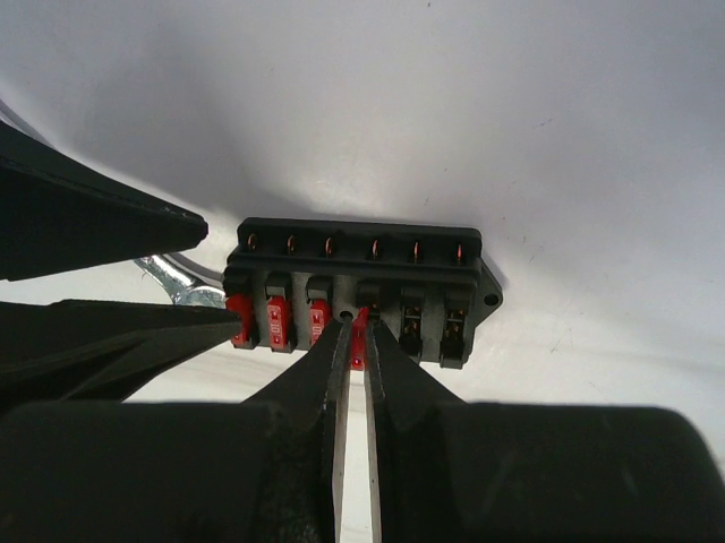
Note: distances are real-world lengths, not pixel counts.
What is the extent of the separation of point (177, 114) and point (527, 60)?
0.125m

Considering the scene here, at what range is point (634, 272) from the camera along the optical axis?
0.164 m

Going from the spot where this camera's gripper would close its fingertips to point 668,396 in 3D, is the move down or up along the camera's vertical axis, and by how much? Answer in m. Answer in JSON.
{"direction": "down", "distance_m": 0.034}

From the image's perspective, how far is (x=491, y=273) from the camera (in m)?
0.172

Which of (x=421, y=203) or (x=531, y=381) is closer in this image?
(x=421, y=203)

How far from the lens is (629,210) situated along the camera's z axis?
0.506 feet

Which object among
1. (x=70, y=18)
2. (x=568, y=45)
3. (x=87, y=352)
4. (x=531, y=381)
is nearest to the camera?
(x=87, y=352)

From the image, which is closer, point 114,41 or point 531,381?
point 114,41

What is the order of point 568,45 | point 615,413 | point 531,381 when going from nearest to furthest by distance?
point 615,413
point 568,45
point 531,381

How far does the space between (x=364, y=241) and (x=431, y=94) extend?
0.055 metres

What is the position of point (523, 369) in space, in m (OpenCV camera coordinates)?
(0.068, 0.041, 0.192)

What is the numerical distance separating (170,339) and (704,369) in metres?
0.200

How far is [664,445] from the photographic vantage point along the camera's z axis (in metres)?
0.032

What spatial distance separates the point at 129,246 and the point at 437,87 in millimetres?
120

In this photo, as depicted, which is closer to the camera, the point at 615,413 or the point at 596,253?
the point at 615,413

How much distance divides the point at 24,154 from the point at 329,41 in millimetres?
96

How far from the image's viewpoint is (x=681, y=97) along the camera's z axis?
0.136m

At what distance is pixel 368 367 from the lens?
0.097 meters

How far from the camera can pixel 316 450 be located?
4.5 centimetres

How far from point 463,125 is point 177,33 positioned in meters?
0.104

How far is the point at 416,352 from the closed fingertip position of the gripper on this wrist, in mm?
28

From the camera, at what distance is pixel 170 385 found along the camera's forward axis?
0.764 ft

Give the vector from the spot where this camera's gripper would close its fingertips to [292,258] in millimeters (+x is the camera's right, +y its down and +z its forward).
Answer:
(-21, -24, 14)

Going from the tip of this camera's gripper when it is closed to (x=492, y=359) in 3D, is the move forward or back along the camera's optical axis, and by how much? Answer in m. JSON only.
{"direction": "forward", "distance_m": 0.043}

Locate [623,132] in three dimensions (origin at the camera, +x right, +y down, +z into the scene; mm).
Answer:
(84, -46, 143)

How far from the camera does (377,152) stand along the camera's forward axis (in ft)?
0.524

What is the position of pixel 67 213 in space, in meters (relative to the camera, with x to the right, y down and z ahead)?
(-0.091, -0.019, 0.134)
